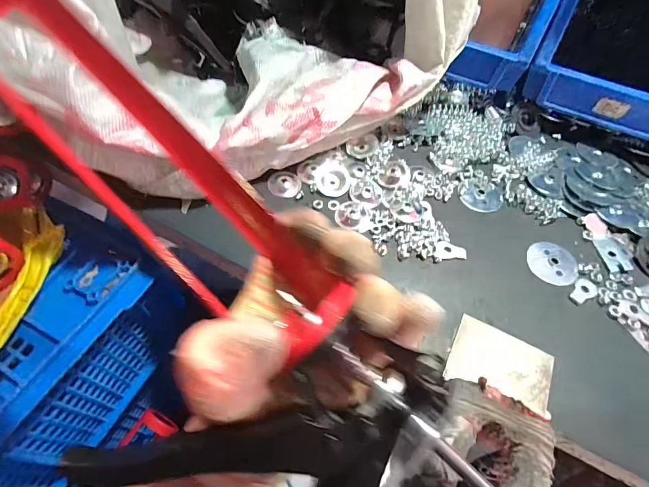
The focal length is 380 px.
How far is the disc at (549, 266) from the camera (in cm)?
35.5
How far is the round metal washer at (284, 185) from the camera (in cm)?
38.9
